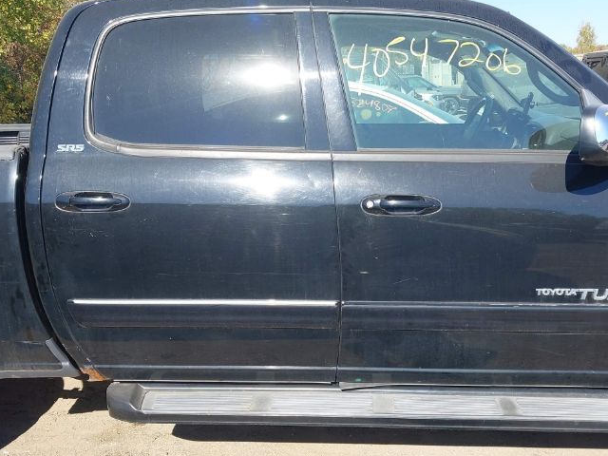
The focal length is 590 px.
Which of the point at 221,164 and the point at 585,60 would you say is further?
the point at 585,60

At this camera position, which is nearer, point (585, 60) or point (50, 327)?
point (50, 327)

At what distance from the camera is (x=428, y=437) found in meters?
2.82

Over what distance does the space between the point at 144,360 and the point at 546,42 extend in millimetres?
2022

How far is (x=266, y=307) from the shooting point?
2.22m

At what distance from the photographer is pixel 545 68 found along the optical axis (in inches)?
89.1

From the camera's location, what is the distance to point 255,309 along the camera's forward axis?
7.28ft

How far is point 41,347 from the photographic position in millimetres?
2321

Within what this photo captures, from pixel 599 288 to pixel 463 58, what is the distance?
1.06m

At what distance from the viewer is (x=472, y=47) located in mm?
2389

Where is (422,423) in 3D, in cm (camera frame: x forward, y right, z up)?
(226, 45, -75)

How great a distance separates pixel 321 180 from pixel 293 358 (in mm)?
714

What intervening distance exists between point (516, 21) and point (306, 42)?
0.83 meters

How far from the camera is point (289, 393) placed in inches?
93.8

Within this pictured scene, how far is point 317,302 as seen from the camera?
2204 millimetres

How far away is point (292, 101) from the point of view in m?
2.27

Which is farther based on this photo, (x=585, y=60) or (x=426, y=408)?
(x=585, y=60)

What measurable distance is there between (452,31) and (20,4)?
31.7 feet

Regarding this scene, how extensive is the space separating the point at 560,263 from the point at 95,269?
1715 millimetres

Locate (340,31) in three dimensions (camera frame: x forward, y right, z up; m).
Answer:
(2.32, 0.15, 0.78)

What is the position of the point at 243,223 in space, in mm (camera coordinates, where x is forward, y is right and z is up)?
(2154, -222, 16)
